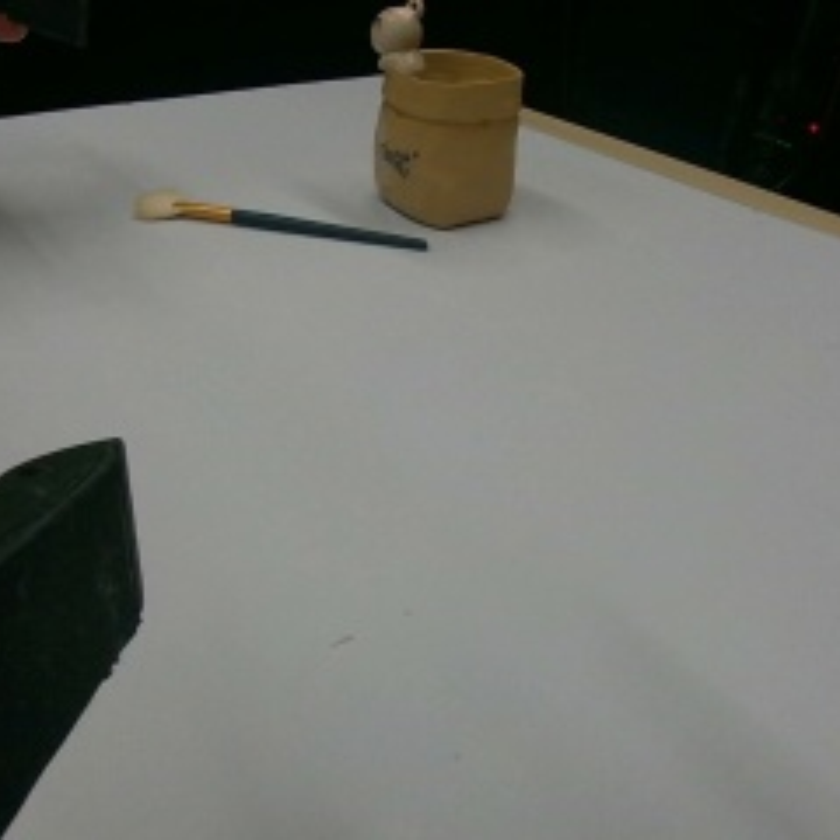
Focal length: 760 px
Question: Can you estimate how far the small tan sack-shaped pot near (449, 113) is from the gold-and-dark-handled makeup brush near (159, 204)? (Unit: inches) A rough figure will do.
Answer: Around 6 inches.

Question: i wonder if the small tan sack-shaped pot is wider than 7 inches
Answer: No

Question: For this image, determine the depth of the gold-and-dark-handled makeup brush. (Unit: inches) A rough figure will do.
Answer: Depth: 16 inches.

